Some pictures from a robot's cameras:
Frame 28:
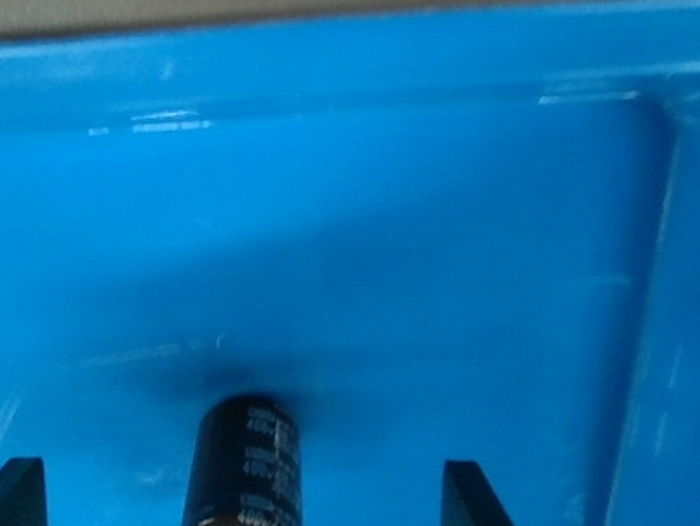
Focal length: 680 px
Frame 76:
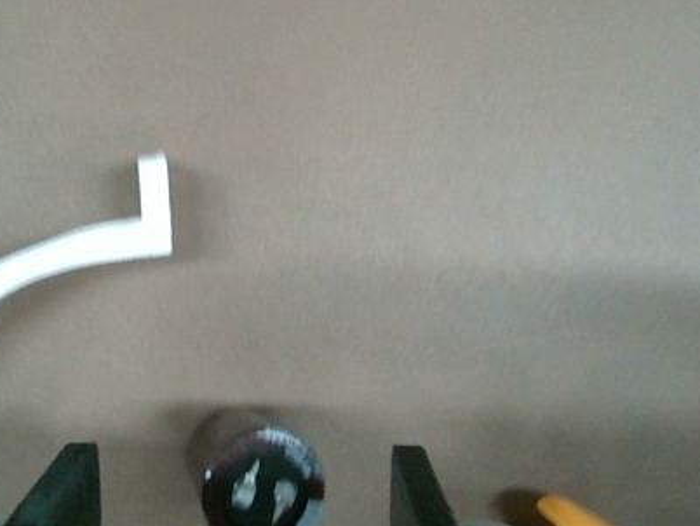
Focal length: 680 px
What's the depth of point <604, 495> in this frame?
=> ~8.7 inches
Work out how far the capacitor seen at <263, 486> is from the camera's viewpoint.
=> ~6.0 inches
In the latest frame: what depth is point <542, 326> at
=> ~8.6 inches
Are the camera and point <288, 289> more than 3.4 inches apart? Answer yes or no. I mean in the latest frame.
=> Yes
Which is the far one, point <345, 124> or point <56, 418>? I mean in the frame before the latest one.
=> Point <56, 418>
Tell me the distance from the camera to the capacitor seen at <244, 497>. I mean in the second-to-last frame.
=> ~6.0 inches
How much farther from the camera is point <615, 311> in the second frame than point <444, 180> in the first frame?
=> 2.2 inches
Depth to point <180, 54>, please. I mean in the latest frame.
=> ~7.5 inches
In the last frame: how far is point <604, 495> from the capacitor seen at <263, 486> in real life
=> ~4.9 inches
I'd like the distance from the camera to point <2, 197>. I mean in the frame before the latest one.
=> ~6.1 inches
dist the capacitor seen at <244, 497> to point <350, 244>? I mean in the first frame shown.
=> ~2.6 inches
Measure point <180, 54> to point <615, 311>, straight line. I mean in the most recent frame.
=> ~6.2 inches
